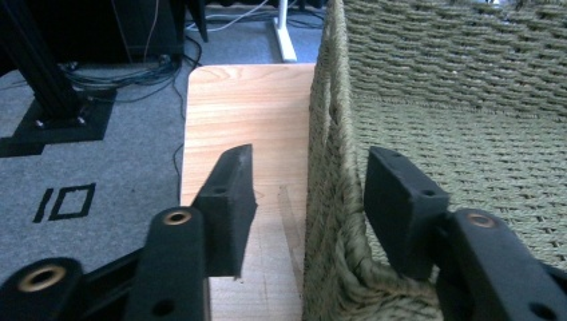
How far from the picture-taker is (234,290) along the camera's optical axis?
18.4 centimetres

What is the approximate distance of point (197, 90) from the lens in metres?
0.320

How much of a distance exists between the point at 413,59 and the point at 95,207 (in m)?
0.949

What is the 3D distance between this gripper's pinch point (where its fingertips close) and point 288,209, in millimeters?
118

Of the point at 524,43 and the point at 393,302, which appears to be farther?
the point at 524,43

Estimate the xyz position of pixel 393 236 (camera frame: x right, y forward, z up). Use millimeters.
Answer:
(31, 83, -21)

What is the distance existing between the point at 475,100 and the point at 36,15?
1.427 metres

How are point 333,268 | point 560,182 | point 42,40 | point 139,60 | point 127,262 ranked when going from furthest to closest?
point 139,60
point 42,40
point 560,182
point 333,268
point 127,262

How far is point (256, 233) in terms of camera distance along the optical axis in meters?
0.211

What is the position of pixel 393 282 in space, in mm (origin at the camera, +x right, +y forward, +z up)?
(29, 76, -32)

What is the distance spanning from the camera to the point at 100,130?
1076mm

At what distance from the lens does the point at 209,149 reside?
0.863 feet

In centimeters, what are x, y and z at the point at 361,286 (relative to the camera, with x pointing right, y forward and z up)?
(2.1, 7.7, -3.3)

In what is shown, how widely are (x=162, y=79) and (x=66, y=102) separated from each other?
40.0 centimetres

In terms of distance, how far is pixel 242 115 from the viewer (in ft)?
0.975

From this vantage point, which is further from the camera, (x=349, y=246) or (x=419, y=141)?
(x=419, y=141)

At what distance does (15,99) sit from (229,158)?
1.533 meters

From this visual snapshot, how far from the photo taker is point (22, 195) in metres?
0.889

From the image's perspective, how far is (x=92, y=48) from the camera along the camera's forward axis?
1201mm

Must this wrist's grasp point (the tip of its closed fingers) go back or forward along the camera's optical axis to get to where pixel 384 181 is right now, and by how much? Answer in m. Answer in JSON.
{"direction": "back", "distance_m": 0.024}

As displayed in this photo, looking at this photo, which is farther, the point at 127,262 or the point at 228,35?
the point at 228,35

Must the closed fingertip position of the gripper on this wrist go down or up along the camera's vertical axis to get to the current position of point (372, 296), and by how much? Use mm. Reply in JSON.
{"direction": "down", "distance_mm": 30}

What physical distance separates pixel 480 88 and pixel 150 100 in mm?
1210

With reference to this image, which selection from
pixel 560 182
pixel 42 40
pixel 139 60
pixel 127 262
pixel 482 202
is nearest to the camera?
pixel 127 262

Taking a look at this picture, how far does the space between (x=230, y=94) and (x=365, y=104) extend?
0.149 m

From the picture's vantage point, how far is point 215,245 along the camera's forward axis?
0.079m

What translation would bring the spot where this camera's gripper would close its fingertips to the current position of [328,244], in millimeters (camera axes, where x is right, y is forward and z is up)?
(8, 1, -26)
